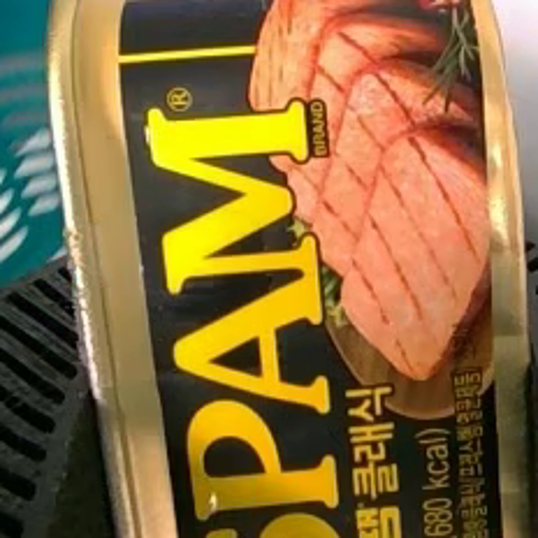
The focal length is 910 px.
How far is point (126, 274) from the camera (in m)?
0.094
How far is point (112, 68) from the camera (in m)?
0.093
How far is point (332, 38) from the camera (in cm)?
9.6
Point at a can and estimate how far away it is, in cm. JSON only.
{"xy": [293, 202], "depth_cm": 9.5}
